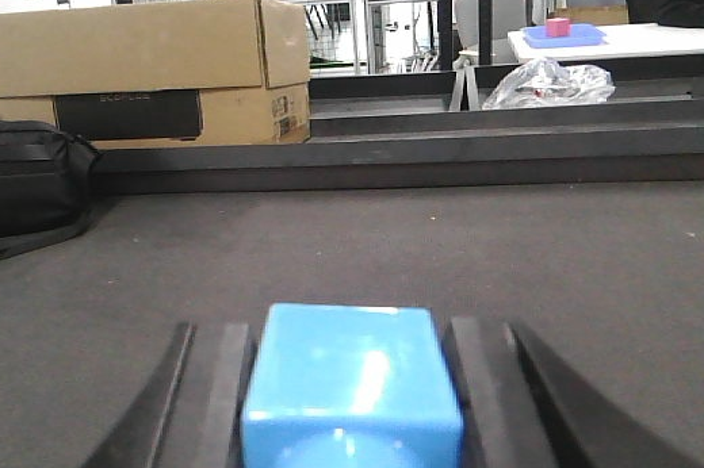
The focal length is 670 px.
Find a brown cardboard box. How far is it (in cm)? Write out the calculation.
Location: (191, 73)
Edges: (140, 4), (147, 145)
Size in pixels = sqrt((147 - 140)**2 + (145 - 4)**2) = 141 px
Real size ~ 21.1 cm
Distance = focal length * real size / size in pixels = 670 * 21.1 / 141 = 100.3 cm
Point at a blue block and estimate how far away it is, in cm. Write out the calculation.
Location: (351, 415)
Edges: (241, 419), (460, 419)
Size in pixels = 460 - 241 = 219 px
Real size ~ 2.7 cm
Distance = focal length * real size / size in pixels = 670 * 2.7 / 219 = 8.3 cm
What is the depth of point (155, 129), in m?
1.029
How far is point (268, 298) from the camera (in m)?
0.712
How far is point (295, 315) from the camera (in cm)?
10.4
